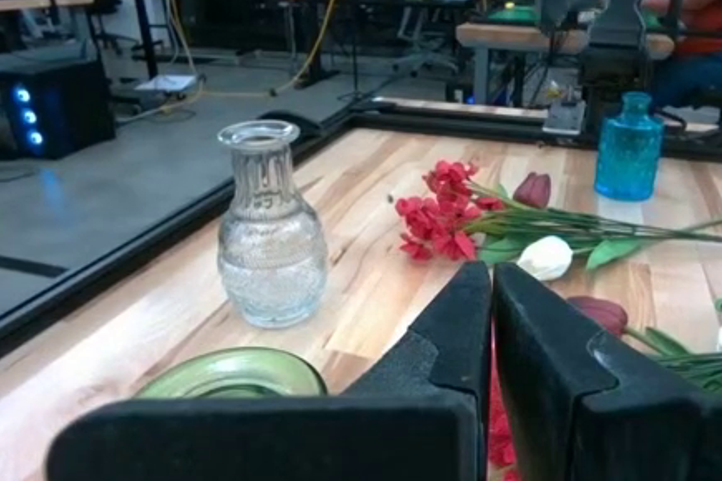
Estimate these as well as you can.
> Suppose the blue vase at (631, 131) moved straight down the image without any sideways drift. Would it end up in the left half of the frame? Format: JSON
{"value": "no"}
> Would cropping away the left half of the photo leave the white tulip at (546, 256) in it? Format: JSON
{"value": "yes"}
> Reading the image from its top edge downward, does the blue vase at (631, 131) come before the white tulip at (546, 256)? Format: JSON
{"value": "yes"}
